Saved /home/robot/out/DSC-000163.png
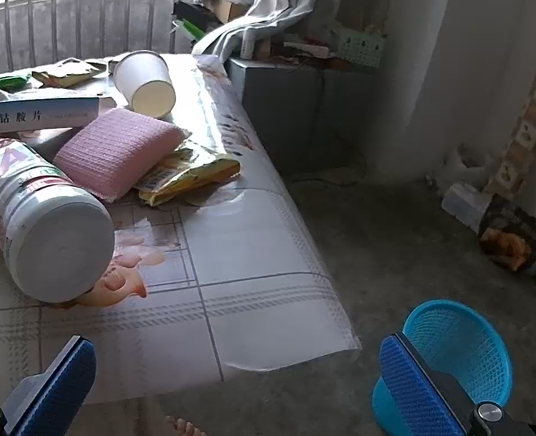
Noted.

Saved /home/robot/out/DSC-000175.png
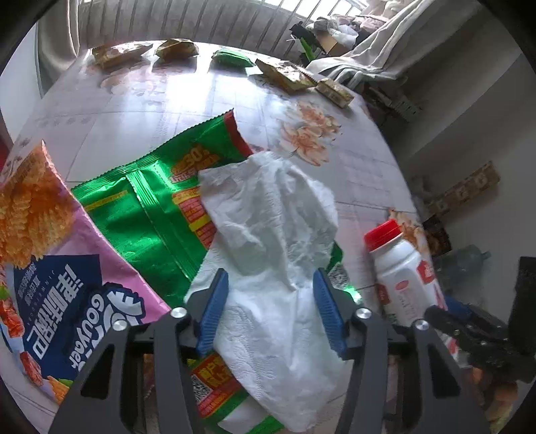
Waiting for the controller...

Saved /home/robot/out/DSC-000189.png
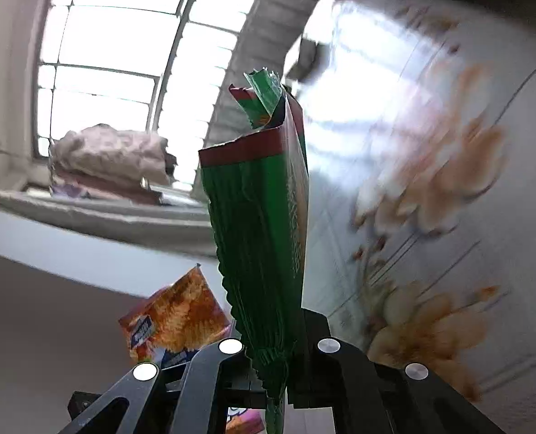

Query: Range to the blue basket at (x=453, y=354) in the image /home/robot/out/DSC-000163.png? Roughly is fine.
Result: 64 cm
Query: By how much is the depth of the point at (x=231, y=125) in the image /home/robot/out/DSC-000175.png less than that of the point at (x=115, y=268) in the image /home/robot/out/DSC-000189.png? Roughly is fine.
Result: 115 cm
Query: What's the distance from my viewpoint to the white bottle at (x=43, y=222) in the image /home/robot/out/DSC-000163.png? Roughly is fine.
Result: 15 cm
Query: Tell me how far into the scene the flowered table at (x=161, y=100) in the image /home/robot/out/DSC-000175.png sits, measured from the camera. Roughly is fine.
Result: 19 cm
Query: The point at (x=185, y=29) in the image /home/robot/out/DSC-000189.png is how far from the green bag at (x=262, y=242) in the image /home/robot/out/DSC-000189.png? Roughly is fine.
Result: 214 cm
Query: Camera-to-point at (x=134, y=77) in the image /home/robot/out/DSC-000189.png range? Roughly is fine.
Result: 180 cm
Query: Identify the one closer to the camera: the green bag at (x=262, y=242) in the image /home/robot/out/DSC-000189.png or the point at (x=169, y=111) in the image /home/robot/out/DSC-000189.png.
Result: the green bag at (x=262, y=242) in the image /home/robot/out/DSC-000189.png
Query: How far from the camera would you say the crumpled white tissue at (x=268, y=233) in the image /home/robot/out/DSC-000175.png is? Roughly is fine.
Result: 12 cm
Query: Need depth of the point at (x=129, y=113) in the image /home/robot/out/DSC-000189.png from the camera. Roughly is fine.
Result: 196 cm
